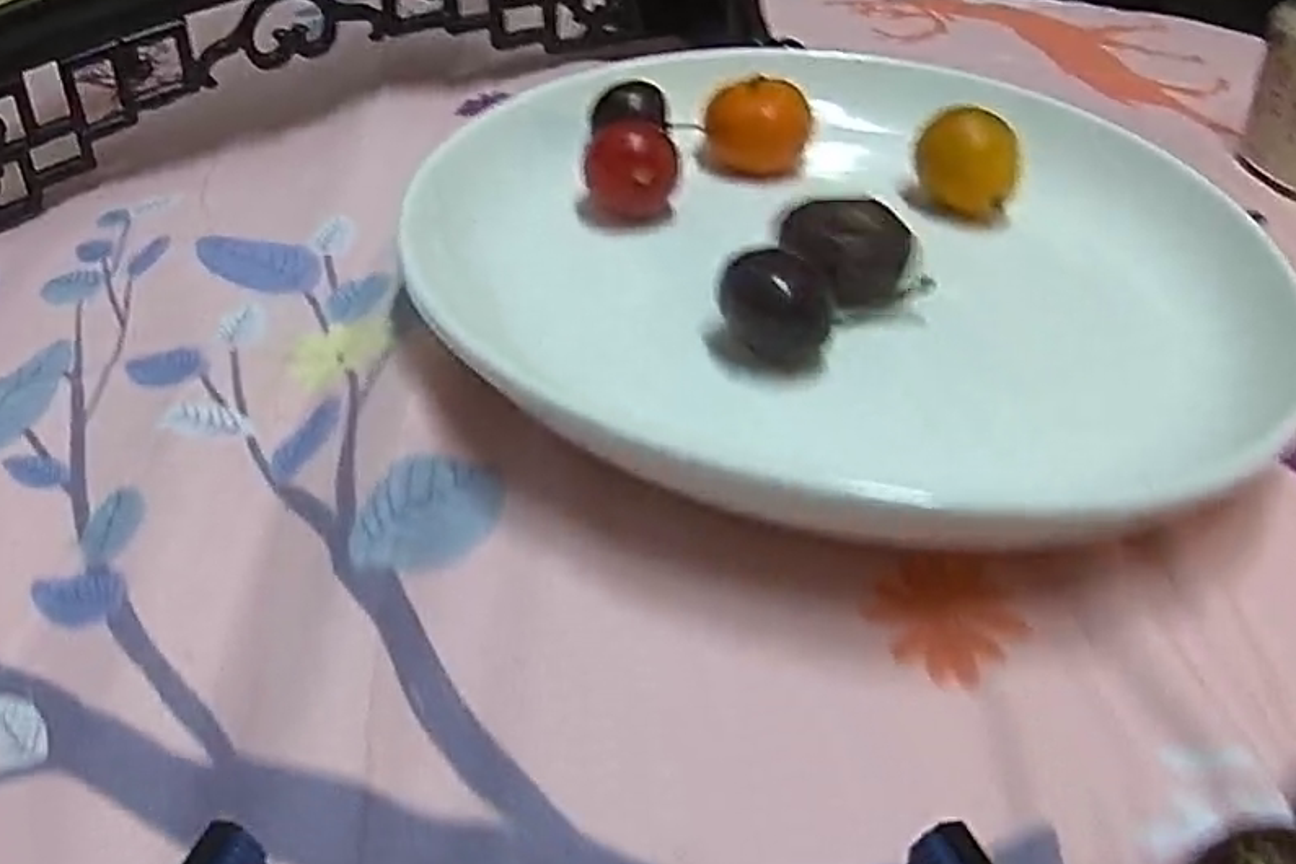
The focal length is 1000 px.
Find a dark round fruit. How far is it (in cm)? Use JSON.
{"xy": [776, 300], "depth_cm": 22.6}
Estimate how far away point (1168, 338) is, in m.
0.250
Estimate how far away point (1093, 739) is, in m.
0.172
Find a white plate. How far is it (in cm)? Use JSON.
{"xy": [1112, 352], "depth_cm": 24.8}
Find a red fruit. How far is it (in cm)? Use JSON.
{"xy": [631, 168], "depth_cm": 27.7}
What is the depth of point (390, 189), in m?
0.326
